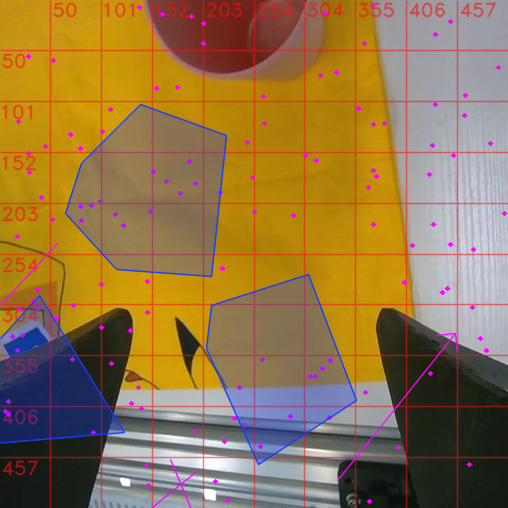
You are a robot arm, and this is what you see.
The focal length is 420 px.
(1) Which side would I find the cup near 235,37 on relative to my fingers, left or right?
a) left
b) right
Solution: a) left
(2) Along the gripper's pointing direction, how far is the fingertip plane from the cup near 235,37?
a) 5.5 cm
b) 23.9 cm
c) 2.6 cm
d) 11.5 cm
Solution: b) 23.9 cm
